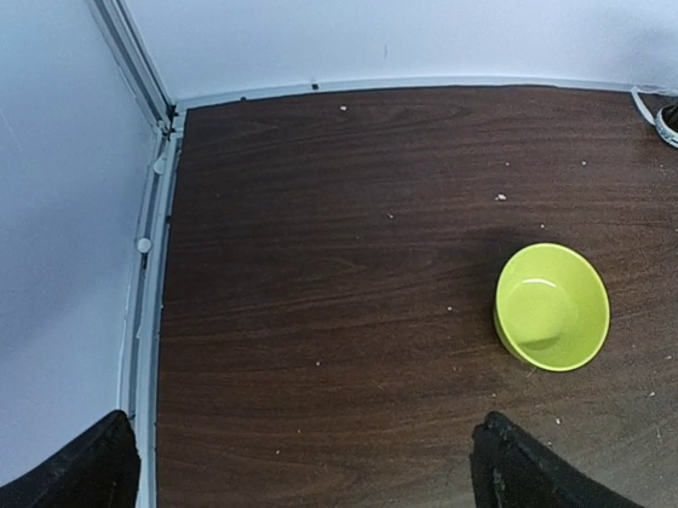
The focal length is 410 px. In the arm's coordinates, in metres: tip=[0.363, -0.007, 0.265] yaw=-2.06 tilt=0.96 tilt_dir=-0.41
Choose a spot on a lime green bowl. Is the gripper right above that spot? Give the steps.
Lime green bowl: at (552, 311)
Going straight down, the gripper lands at: (337, 443)
Offset right in the picture ≈ 0.206 m
Offset up in the picture ≈ 0.100 m
Picture right, in the arm's axes = (cos(yaw), sin(yaw)) = (cos(-2.06), sin(-2.06)) = (-0.470, -0.883)
Picture up, in the arm's axes = (-sin(yaw), cos(yaw)) = (0.883, -0.470)
Move = offset right * picture right + offset up * picture up = 0.206 * (-0.470, -0.883) + 0.100 * (0.883, -0.470) = (-0.009, -0.229) m
New position = tip + move = (0.363, -0.007) + (-0.009, -0.229) = (0.354, -0.236) m
Length of the move = sqrt((-0.009)^2 + (-0.229)^2) = 0.229 m
Lined up (within 0.02 m)? 0.229 >= 0.02, so no
